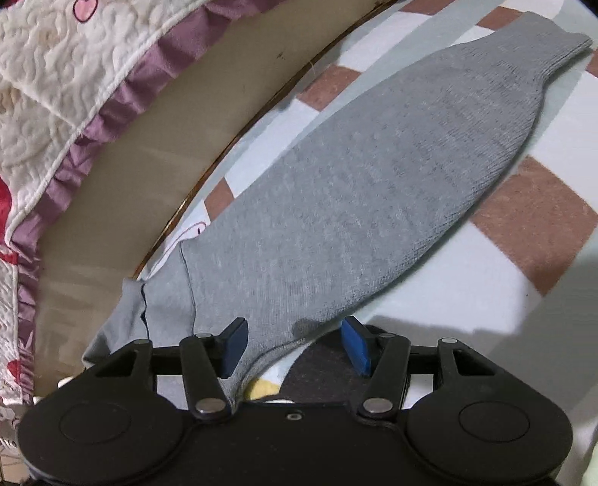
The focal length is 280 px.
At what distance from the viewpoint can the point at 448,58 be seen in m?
0.18

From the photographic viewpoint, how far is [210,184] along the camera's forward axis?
356 millimetres

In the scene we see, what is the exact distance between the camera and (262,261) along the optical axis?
23.2 centimetres

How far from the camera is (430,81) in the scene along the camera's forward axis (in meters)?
0.18

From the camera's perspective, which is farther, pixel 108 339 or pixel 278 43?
pixel 108 339

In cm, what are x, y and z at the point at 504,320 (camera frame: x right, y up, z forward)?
(10.5, -3.8, 11.0)

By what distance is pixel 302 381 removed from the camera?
17.0 centimetres

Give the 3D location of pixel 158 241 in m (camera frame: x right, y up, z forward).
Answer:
(-0.224, 0.004, 0.409)

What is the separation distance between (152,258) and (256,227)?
25.6cm

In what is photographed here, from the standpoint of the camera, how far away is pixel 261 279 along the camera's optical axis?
0.22m

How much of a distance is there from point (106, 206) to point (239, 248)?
0.806 feet

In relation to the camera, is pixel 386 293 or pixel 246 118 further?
pixel 246 118

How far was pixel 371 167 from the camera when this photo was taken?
0.20 metres

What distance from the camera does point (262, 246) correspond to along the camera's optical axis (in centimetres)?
23.9

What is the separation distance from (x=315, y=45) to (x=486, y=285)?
0.34 m

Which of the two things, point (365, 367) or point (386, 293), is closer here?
point (365, 367)

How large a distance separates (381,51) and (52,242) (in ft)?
1.73
